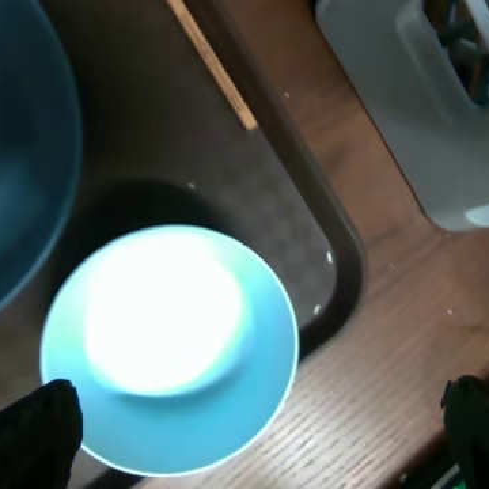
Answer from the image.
(1) What distance along the pointing axis separates the jaws from the light-blue bowl at pixel x=155, y=435?
Solution: 9.2 cm
(2) what correction lines the end effector up with the light-blue bowl at pixel x=155, y=435? horizontal and vertical
Solution: left 5.4 cm, down 11.8 cm
